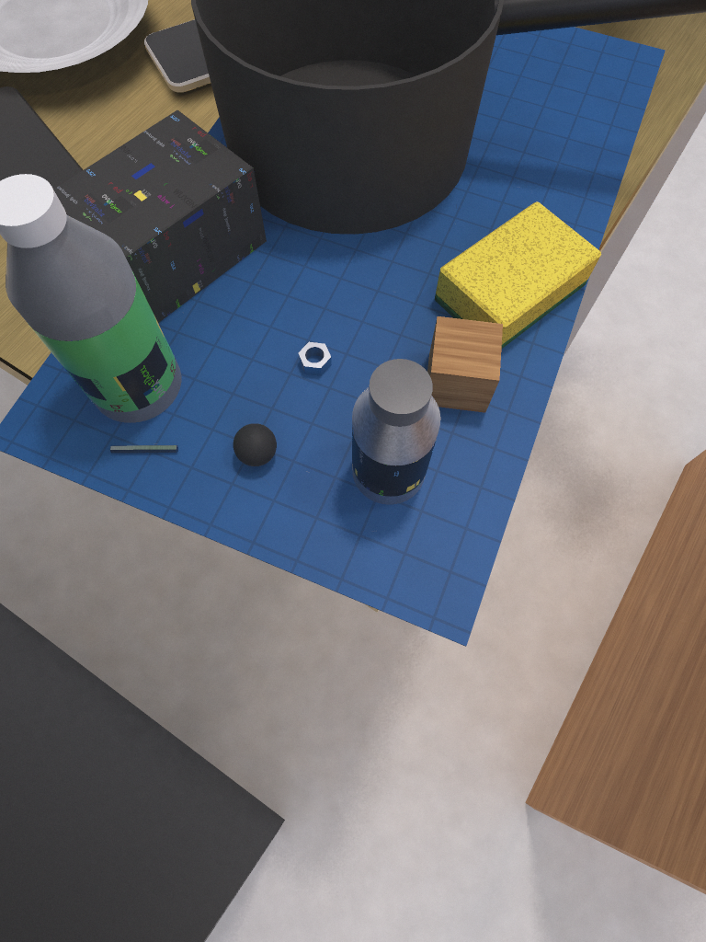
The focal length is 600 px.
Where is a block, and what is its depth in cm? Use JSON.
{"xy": [465, 362], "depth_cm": 36.4}
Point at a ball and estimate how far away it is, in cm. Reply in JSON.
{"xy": [255, 444], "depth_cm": 36.0}
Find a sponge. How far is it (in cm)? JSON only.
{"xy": [517, 272], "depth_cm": 39.9}
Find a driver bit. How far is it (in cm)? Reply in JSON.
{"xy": [143, 449], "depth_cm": 38.2}
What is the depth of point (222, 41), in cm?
44.1
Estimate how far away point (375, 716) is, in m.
1.098
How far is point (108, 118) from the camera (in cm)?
50.4
